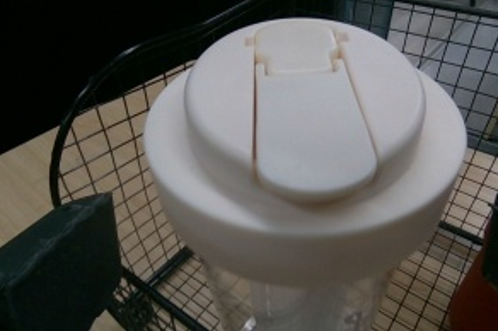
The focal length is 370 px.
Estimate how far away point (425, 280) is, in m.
0.259
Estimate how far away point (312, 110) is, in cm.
8.2
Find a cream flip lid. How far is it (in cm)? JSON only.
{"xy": [304, 130], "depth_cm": 7.8}
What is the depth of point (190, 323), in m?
0.133
